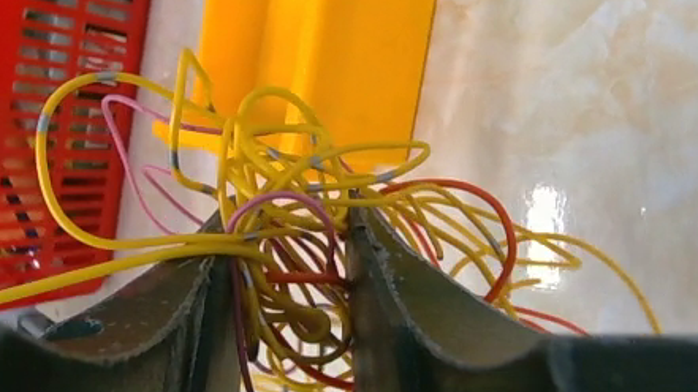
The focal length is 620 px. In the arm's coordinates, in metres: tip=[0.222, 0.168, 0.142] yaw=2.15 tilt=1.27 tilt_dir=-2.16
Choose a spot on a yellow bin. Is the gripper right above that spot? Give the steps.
Yellow bin: pixel (318, 7)
Spot straight below the gripper: (588, 224)
Error right in the image ≈ -0.064 m
Error up in the image ≈ 0.086 m
Image right, in the arm's axes = (cos(yaw), sin(yaw)) = (cos(2.15), sin(2.15)) = (-0.547, 0.837)
Image up, in the arm's axes = (-sin(yaw), cos(yaw)) = (-0.837, -0.547)
Move = error right × image right + error up × image up = -0.064 × (-0.547, 0.837) + 0.086 × (-0.837, -0.547) = (-0.037, -0.101) m
Goal = tip + move = (0.222, 0.168) + (-0.037, -0.101) = (0.185, 0.067) m
Distance to move = √((-0.037)² + (-0.101)²) = 0.108 m
Lined up (within 0.02 m)? 0.108 ≥ 0.02, so no
